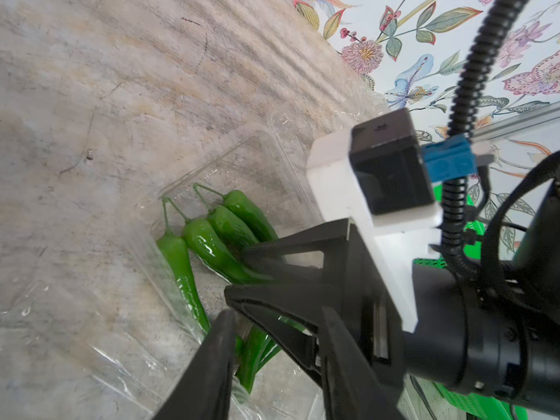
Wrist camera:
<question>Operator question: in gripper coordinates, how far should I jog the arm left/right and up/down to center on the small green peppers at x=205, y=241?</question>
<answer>4.7 cm left / 2.7 cm down</answer>
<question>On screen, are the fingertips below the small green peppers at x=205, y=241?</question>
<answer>yes</answer>
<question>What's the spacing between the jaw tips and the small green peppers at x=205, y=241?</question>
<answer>9.1 cm</answer>
